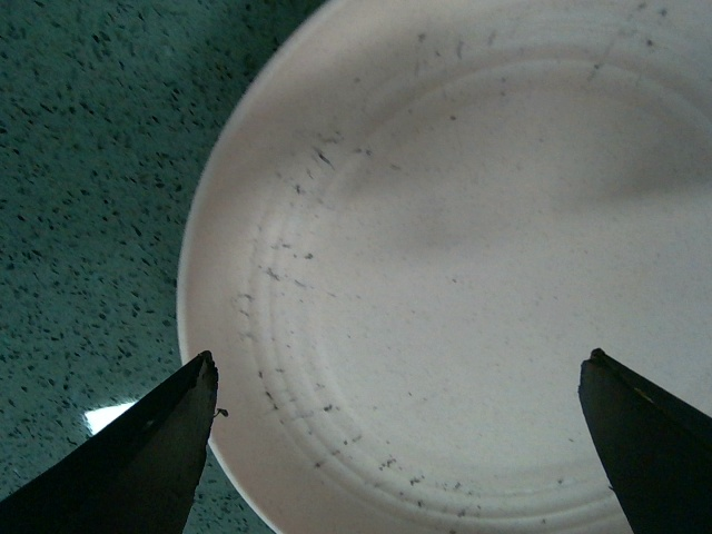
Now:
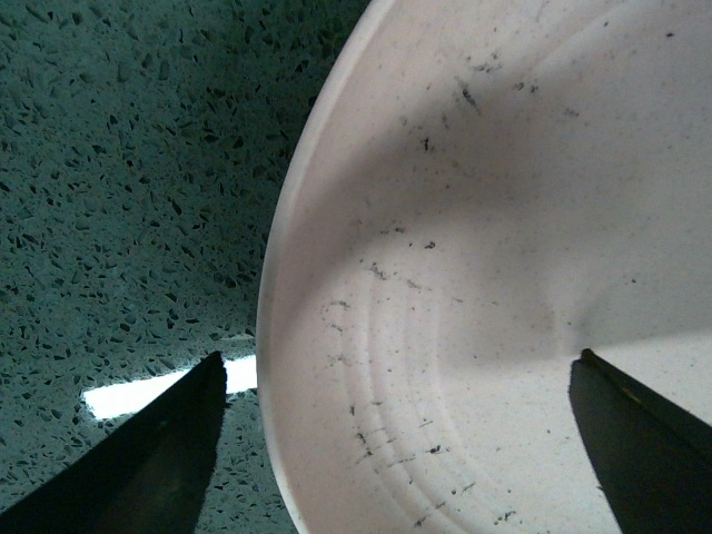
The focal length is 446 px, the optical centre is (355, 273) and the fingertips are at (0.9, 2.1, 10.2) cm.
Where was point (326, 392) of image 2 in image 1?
[238, 359]
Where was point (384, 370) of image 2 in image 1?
[284, 346]
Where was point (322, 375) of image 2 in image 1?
[234, 346]
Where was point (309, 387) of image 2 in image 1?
[223, 353]
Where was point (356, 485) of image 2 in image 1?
[265, 431]
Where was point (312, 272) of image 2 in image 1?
[221, 272]
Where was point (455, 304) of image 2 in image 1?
[330, 298]
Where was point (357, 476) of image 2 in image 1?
[266, 424]
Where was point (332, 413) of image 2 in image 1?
[243, 375]
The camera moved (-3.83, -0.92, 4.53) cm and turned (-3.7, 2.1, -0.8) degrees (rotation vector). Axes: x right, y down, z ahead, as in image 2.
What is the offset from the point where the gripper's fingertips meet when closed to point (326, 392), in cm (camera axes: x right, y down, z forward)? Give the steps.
Match in image 1: (238, 359)
Lens distortion: small
With the camera's turn undone = (238, 359) rotated by (3.7, -2.1, 0.8) degrees = (221, 328)
Shift in x = 221 - 326 = -105 px
Pixels from centre = 221 - 355 = -134 px
Depth = (focal length * move right - pixels from centre * move ahead) / shift = (446 * (-3.83) - (-134) * 4.53) / (-105) = (-1708.18 - (-607.02)) / (-105) = -1101.16 / (-105) = 10.5 cm
Right of the camera = (x - centre x) * depth / focal length = (326 - 355) * 10.5 / 446 = -0.7 cm
Down from the camera = (y - centre y) * depth / focal length = (392 - 273) * 10.5 / 446 = 2.8 cm
Offset = (right, down, depth) - fingertips = (-0.7, 2.8, 10.5) - (0.9, 2.1, 10.2) = (-1.6, 0.7, 0.3) cm
Between the fingers? yes
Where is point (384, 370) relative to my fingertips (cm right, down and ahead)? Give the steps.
Match in image 1: (284, 346)
Lens distortion: small
With the camera's turn undone = (284, 346) rotated by (3.7, -2.1, 0.8) degrees = (267, 316)
Shift in x = 267 - 384 = -117 px
Pixels from centre = 267 - 355 = -88 px
Depth = (focal length * move right - pixels from centre * move ahead) / shift = (446 * (-3.83) - (-88) * 4.53) / (-117) = (-1708.18 - (-398.64)) / (-117) = -1309.54 / (-117) = 11.2 cm
Right of the camera = (x - centre x) * depth / focal length = (384 - 355) * 11.2 / 446 = 0.7 cm
Down from the camera = (y - centre y) * depth / focal length = (370 - 273) * 11.2 / 446 = 2.4 cm
Offset = (right, down, depth) - fingertips = (0.7, 2.4, 11.2) - (0.9, 2.1, 10.2) = (-0.2, 0.3, 1.0) cm
Between the fingers? maybe
